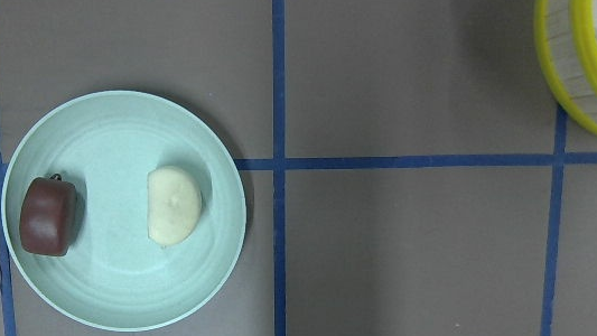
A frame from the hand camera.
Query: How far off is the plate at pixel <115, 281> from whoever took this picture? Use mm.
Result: about 458 mm
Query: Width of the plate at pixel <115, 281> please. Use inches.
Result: about 7.9 in
